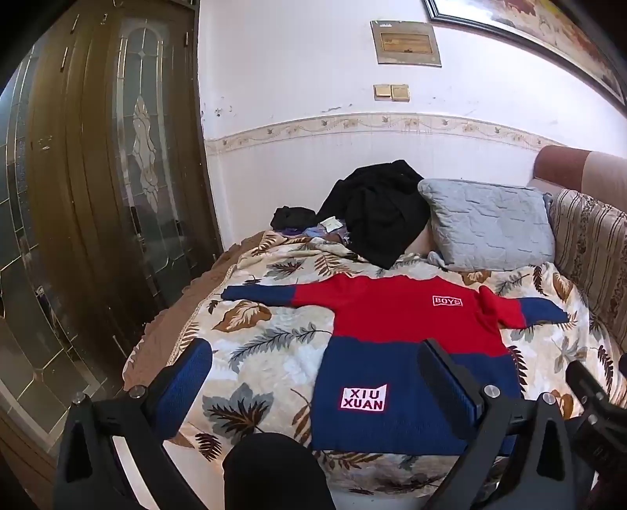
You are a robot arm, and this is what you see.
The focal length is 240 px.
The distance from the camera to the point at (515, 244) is 0.619 metres.
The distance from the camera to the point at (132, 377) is 0.397 metres.
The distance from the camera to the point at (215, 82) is 1.012 metres.
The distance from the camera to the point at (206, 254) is 1.293 metres.
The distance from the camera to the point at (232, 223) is 1.422 metres.
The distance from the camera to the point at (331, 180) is 1.144 metres.
